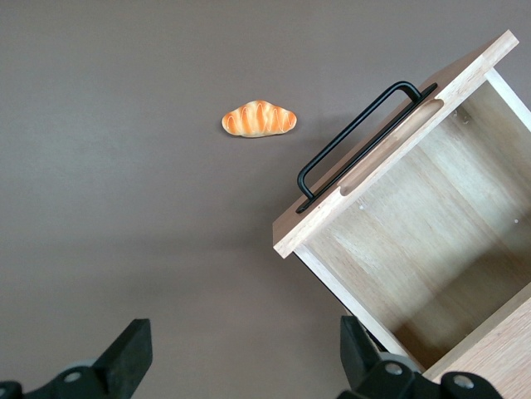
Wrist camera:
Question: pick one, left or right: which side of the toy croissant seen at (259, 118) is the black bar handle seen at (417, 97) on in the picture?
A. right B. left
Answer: A

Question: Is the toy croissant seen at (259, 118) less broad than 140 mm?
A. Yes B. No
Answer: A

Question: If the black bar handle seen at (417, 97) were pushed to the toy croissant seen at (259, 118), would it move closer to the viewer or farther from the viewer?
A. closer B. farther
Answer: B

